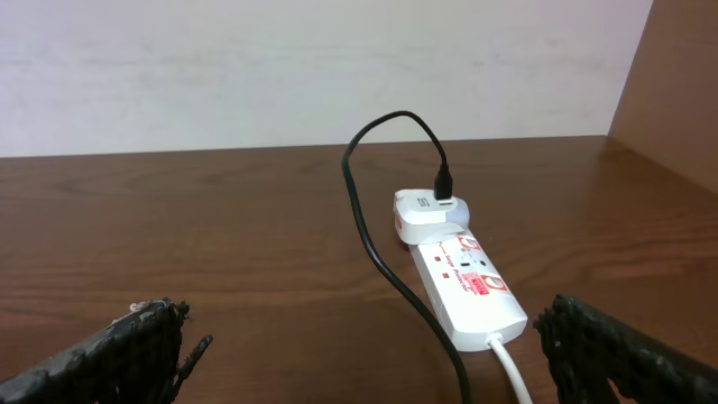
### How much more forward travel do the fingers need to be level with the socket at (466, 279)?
184 mm

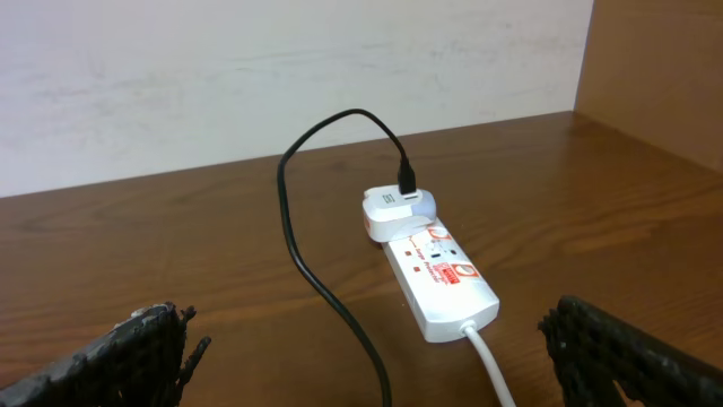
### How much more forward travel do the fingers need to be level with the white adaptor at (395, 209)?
243 mm

